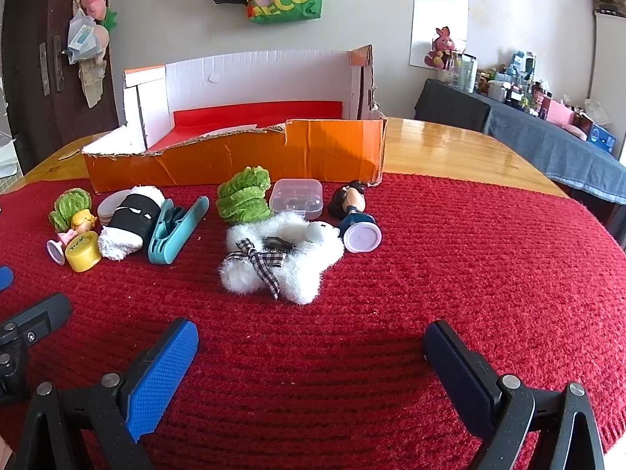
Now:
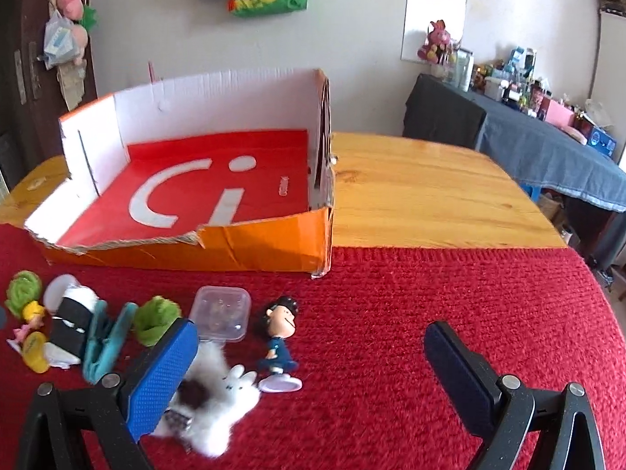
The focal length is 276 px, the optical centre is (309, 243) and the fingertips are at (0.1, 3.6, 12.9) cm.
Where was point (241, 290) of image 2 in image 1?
[314, 182]
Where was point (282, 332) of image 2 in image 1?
[357, 204]
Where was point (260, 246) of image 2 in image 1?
[331, 147]
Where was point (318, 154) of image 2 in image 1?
[357, 112]
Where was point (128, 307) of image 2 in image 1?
[202, 199]
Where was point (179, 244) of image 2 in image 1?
[268, 134]
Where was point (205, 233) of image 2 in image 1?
[291, 127]
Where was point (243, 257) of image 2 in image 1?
[313, 162]
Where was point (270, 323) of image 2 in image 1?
[346, 196]
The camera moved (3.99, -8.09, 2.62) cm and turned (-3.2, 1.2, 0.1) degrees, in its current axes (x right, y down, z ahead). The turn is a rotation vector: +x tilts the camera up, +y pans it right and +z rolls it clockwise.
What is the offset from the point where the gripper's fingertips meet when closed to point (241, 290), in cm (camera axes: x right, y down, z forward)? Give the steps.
Same point in image 1: (314, 182)
Lens distortion: small
Corrected for the turn = (314, 182) rotated by (3.2, -1.2, -0.1) degrees = (308, 166)
Shift in y = 166 - 290 = -124 px
Pixels from centre = 166 - 243 = -77 px
Depth = (focal length * move down - pixels from centre * move ahead) / shift = (276 * (-8.09) - (-77) * 2.62) / (-124) = (-2232.84 - (-201.74)) / (-124) = -2031.1 / (-124) = 16.4 cm
Right of the camera ~ -4.2 cm
Down from the camera ~ 2.9 cm
Offset = (right, down, depth) - fingertips = (-4.2, 2.9, 16.4) - (0.1, 3.6, 12.9) = (-4.3, -0.7, 3.5) cm
If I closed now, would that point be between the fingertips? no
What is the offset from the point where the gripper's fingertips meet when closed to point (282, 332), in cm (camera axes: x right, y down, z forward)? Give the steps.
Same point in image 1: (357, 204)
Lens distortion: small
Corrected for the turn = (357, 204) rotated by (3.2, -1.2, -0.1) degrees = (351, 188)
Shift in y = 188 - 332 = -144 px
Pixels from centre = 188 - 243 = -55 px
Depth = (focal length * move down - pixels from centre * move ahead) / shift = (276 * (-8.09) - (-55) * 2.62) / (-144) = (-2232.84 - (-144.1)) / (-144) = -2088.74 / (-144) = 14.5 cm
Right of the camera ~ -1.5 cm
Down from the camera ~ 4.9 cm
Offset = (right, down, depth) - fingertips = (-1.5, 4.9, 14.5) - (0.1, 3.6, 12.9) = (-1.6, 1.3, 1.6) cm
If I closed now, would that point be between the fingertips? maybe
